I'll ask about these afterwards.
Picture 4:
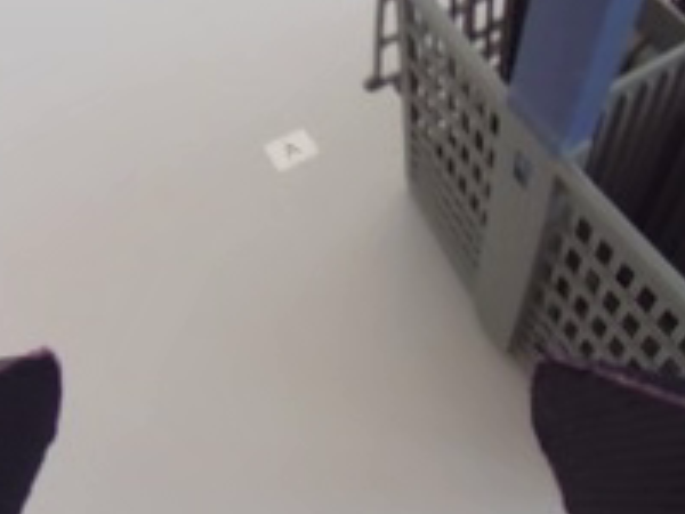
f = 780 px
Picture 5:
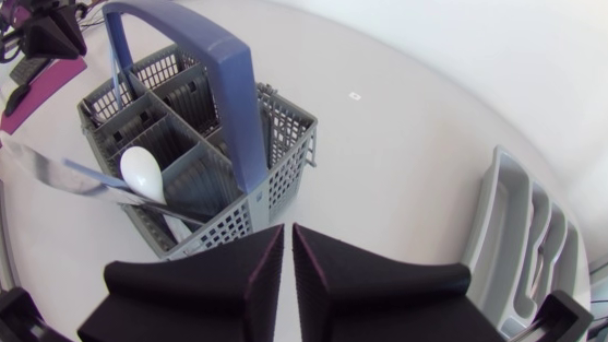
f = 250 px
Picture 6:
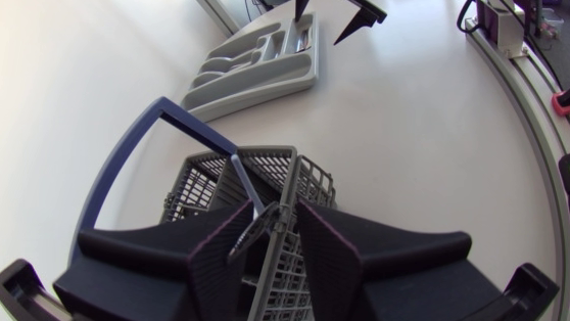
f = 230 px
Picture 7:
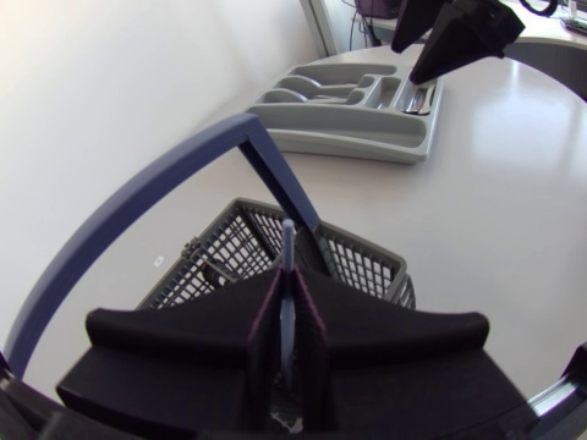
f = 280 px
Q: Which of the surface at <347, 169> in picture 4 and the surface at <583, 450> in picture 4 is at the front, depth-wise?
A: The surface at <583, 450> in picture 4.
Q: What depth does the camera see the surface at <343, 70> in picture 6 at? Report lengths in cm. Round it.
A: 38cm.
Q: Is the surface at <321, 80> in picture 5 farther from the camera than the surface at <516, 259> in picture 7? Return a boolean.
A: True
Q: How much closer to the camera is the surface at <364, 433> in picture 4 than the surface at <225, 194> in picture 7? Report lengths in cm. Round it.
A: 19cm.
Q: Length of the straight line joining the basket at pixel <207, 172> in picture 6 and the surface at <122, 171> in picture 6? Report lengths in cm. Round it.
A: 51cm.
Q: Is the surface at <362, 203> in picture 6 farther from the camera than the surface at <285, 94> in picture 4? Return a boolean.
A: False
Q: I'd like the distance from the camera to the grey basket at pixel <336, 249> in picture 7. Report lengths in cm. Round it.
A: 19cm.
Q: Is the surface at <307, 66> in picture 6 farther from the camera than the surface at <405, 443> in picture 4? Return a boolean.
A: True
